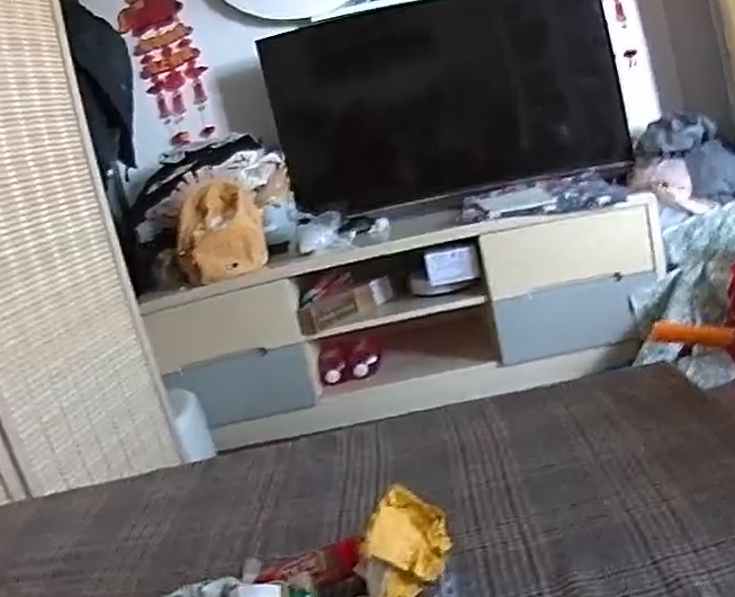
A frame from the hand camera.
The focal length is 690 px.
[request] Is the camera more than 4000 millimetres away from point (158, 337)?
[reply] no
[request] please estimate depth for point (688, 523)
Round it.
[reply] approx. 47 centimetres
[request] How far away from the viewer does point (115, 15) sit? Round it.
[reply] approx. 217 centimetres
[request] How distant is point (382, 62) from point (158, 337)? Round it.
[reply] approx. 106 centimetres
